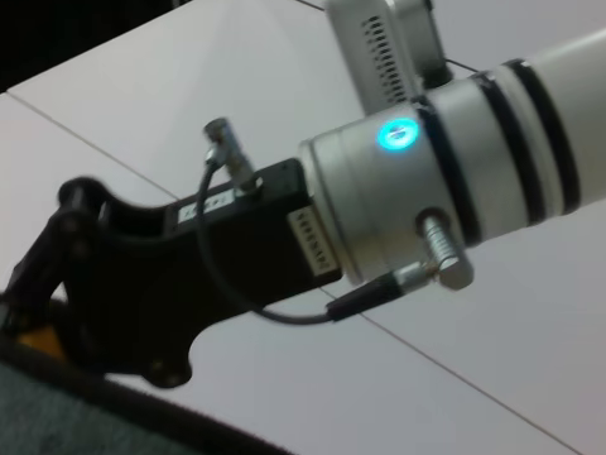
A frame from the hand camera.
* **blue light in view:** 1.
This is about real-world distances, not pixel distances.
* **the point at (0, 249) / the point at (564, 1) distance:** 531 millimetres.
